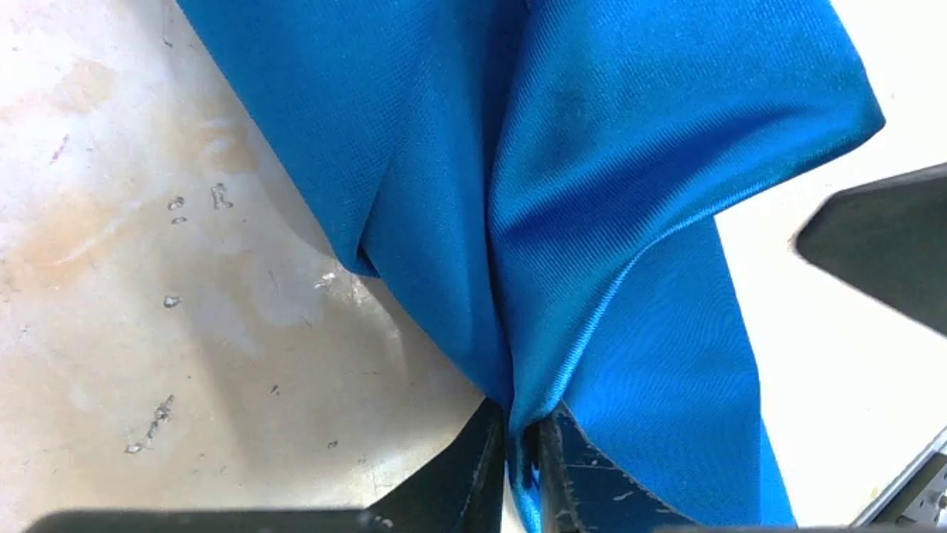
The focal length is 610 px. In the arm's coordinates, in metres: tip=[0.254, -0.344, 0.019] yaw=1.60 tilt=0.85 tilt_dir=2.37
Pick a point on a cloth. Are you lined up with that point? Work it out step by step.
Cloth: at (520, 137)
Spot straight below the gripper: (502, 399)
Gap right in the image ≈ -0.012 m, ignoring height (the point only appears right of the landing spot because of the viewpoint)
Gap up in the image ≈ 0.063 m
Image right, in the arm's axes = (cos(yaw), sin(yaw)) = (cos(1.60), sin(1.60)) = (-0.029, 1.000)
Image up, in the arm's axes = (-sin(yaw), cos(yaw)) = (-1.000, -0.029)
Move = gap right · image right + gap up · image up = -0.012 · (-0.029, 1.000) + 0.063 · (-1.000, -0.029) = (-0.063, -0.014) m
Goal = tip + move = (0.254, -0.344) + (-0.063, -0.014) = (0.191, -0.358) m
Distance to move = √((-0.063)² + (-0.014)²) = 0.065 m
Lined up (within 0.02 m)? 0.065 ≥ 0.02, so no
